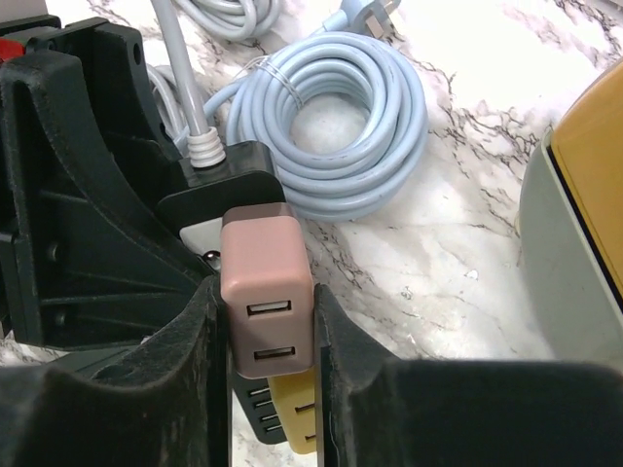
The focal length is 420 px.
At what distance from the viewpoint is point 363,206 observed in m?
0.236

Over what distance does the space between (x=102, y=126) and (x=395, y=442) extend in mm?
165

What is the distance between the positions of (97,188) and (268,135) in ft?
0.413

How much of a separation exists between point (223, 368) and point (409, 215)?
0.623 feet

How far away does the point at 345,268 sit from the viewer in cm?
26.7

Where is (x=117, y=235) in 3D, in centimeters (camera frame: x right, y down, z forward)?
(-6.4, 0.1, 13.5)

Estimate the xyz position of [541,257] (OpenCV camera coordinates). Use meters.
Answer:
(0.109, 0.011, 0.205)

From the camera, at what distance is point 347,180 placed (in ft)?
0.741

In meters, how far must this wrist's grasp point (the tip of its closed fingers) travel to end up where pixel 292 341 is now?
0.028

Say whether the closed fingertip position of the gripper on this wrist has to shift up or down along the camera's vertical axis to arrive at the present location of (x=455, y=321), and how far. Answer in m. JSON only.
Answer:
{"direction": "down", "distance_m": 0.033}

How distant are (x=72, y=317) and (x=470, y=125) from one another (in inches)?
9.61

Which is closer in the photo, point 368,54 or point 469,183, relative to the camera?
point 368,54

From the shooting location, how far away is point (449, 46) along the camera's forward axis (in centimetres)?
27.8

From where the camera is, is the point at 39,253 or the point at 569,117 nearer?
the point at 39,253

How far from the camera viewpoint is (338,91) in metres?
0.257

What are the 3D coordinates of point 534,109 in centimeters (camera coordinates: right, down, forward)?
(13.9, -7.7, 26.8)

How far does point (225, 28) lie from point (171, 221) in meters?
0.190

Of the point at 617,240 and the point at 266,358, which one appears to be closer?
the point at 266,358

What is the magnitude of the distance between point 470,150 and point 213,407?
0.235m

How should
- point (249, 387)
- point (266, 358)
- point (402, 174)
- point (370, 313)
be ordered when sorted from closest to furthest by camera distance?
point (266, 358) < point (249, 387) < point (402, 174) < point (370, 313)

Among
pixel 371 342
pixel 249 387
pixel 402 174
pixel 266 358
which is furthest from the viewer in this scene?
pixel 402 174

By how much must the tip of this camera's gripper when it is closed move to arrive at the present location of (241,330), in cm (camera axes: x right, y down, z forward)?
(-0.8, 0.8, -2.8)

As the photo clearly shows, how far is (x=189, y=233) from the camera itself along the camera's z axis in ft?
0.499

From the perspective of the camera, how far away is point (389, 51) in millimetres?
237

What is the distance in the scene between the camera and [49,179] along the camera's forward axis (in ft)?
0.396

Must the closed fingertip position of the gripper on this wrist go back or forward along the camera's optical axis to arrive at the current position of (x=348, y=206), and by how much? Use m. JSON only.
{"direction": "forward", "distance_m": 0.084}

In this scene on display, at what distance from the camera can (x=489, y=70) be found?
274mm
